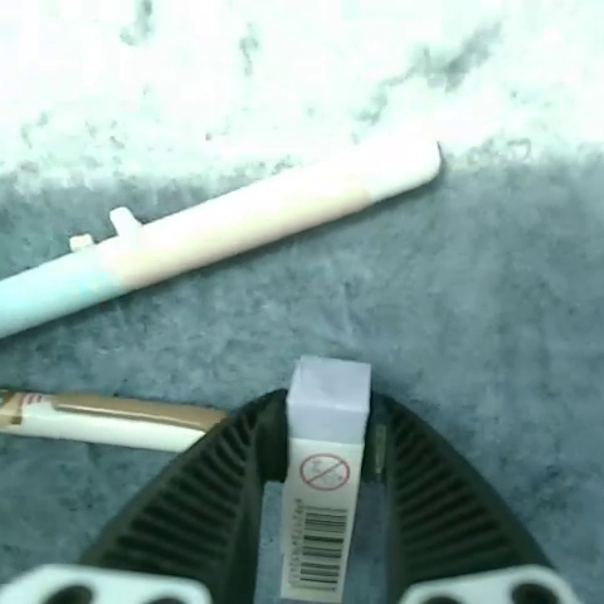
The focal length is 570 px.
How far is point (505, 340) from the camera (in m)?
0.134
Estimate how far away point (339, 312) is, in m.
0.132
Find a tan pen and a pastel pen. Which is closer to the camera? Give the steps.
Tan pen: pixel (77, 417), depth ≈ 13.7 cm
Pastel pen: pixel (227, 233), depth ≈ 11.6 cm
Comparison: 11.6 < 13.7
Answer: pastel pen
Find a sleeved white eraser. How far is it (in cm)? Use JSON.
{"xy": [321, 485], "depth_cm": 12.2}
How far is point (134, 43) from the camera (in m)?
0.111
